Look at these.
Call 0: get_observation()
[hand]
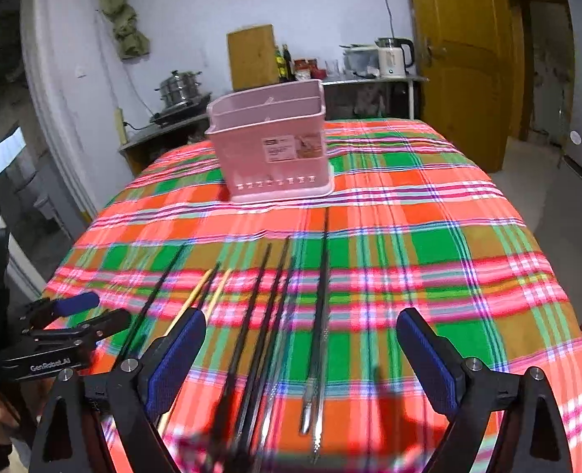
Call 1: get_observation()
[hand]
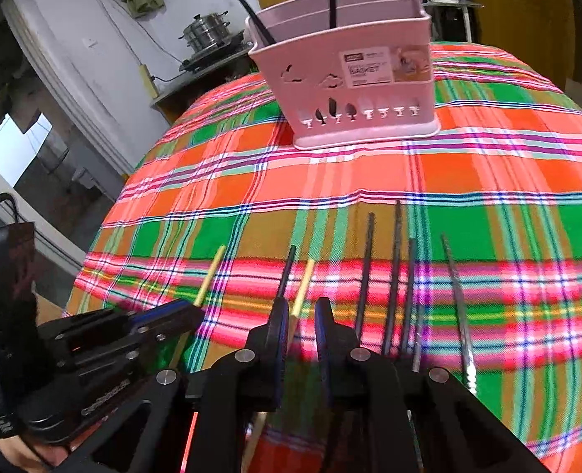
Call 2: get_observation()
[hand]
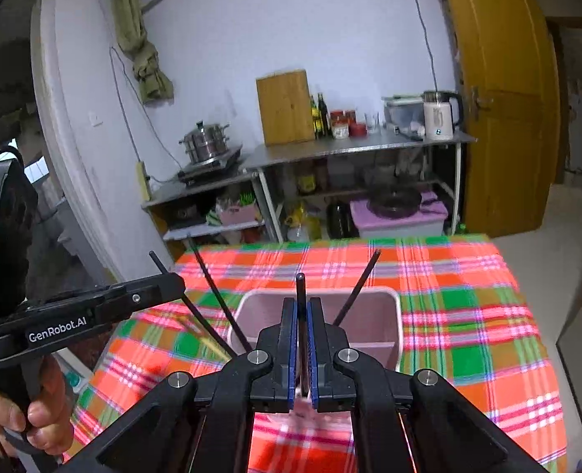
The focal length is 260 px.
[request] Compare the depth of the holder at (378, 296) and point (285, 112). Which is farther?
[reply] point (285, 112)
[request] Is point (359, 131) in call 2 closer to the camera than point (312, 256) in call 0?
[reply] No.
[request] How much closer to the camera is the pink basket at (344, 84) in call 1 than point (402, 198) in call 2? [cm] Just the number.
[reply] 110.9
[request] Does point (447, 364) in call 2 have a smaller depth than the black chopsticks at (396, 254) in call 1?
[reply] No.
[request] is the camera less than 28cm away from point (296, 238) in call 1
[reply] Yes.
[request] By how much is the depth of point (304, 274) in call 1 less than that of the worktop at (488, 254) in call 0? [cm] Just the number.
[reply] 3.3
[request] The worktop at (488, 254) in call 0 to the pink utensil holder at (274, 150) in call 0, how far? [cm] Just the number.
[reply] 26.7
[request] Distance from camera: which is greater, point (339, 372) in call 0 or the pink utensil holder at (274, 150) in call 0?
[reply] pink utensil holder at (274, 150) in call 0
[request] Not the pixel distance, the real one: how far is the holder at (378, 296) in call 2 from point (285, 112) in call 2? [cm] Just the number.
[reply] 144.5
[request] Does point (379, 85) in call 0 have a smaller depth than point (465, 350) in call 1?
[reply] No.
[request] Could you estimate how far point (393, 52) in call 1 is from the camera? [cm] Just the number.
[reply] 14.2
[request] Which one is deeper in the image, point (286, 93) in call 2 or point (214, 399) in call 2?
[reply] point (286, 93) in call 2
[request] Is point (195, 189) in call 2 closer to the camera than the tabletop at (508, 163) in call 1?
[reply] No.
